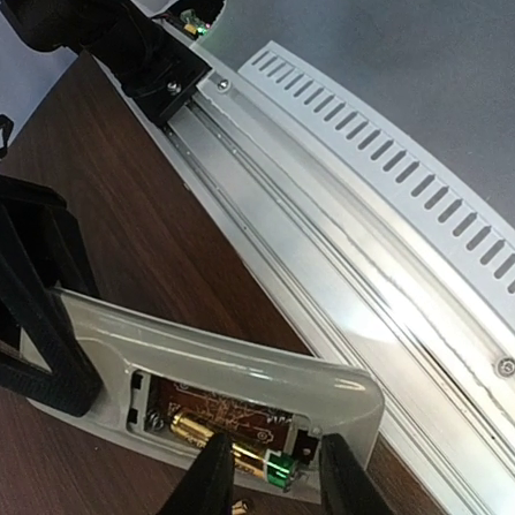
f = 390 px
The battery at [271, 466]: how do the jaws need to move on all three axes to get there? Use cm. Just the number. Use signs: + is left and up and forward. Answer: 0.1, -1.3, 0.4
